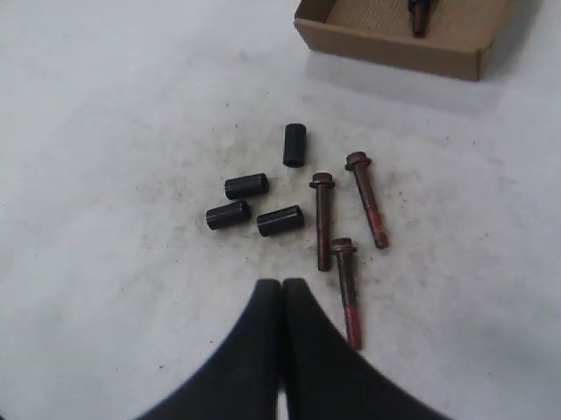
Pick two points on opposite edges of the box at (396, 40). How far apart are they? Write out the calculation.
Actual size ≈ 15.3 cm
Edge pixels: (304, 40), (493, 40)
Size in pixels = 493 − 304 = 189 px
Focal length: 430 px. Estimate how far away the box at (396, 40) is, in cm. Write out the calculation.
Depth = focal length × actual size / size in pixels = 430 × 15.3 / 189 = 34.8 cm
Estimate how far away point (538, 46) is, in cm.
31.6
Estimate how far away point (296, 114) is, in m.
0.374
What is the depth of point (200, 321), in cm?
34.2
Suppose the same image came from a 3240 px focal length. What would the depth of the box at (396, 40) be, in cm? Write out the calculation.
Depth = focal length × actual size / size in pixels = 3240 × 15.3 / 189 = 262.3 cm
